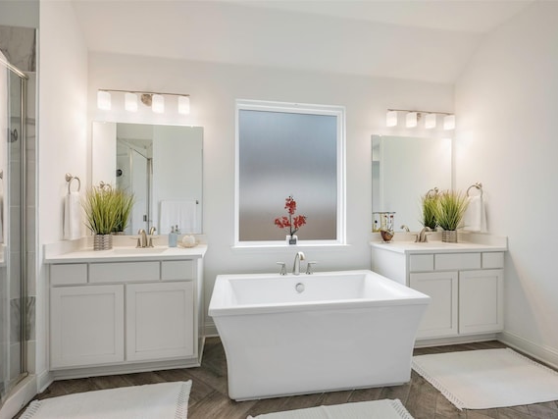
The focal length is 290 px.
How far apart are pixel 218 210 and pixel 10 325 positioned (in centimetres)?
163

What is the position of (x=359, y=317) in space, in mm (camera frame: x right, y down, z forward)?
(507, 683, 1886)

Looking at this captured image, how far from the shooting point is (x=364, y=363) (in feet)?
6.37

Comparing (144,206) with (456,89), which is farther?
(456,89)

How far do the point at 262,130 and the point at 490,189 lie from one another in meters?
2.29

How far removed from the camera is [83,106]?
2.50 metres

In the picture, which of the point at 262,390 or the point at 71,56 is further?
the point at 71,56

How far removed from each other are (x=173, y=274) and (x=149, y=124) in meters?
1.43

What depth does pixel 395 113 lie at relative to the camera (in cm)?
308

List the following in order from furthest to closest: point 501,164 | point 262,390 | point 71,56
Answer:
point 501,164
point 71,56
point 262,390

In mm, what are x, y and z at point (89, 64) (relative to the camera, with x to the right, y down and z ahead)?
(-1676, -1284, 2549)

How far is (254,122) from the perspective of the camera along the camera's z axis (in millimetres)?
3055

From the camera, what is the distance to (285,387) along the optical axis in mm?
1851

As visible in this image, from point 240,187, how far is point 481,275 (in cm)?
236

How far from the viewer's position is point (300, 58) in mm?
2810

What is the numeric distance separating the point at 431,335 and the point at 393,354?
0.81 metres

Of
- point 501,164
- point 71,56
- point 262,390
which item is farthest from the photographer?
point 501,164

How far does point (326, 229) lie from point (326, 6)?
204 centimetres

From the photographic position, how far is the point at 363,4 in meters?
2.48

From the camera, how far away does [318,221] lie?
125 inches

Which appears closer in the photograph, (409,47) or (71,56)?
(71,56)

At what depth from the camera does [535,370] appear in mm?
2258

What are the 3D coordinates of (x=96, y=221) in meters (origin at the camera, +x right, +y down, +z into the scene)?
(-1.52, 0.10, 2.40)
